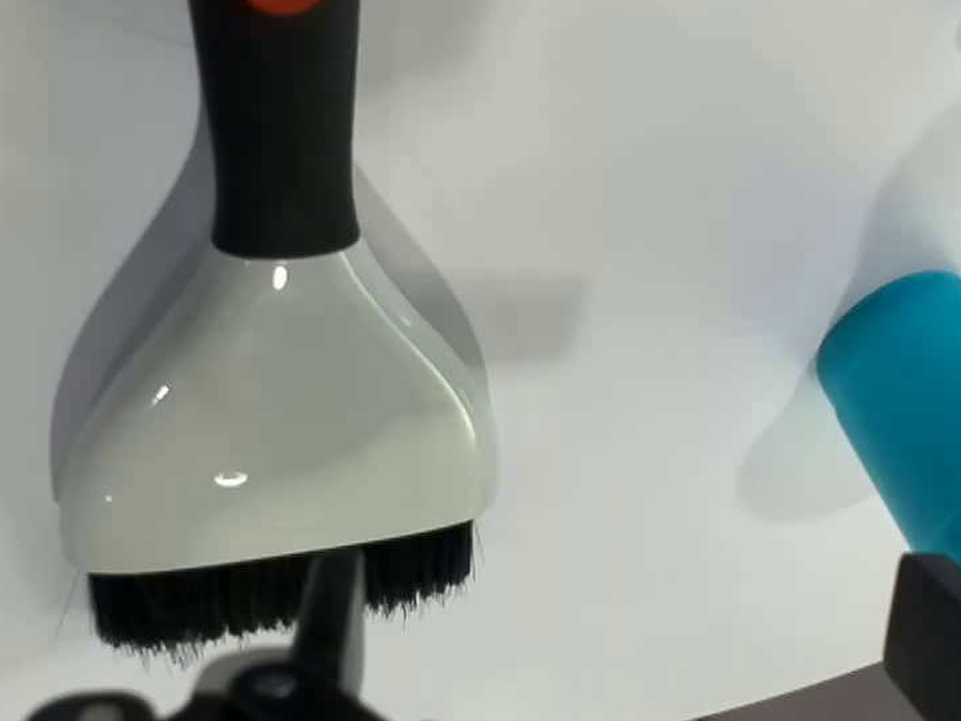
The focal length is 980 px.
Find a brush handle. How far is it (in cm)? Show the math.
Pixel: (275, 40)
Edge pixels: (208, 127), (351, 127)
Size in the image = 351 - 208 = 143 px
Physical size ≈ 3.3 cm
Depth = focal length * physical size / size in the image = 980 * 3.3 / 143 = 22.6 cm
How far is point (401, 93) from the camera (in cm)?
24.7
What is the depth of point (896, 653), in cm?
15.5
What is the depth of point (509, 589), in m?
0.439
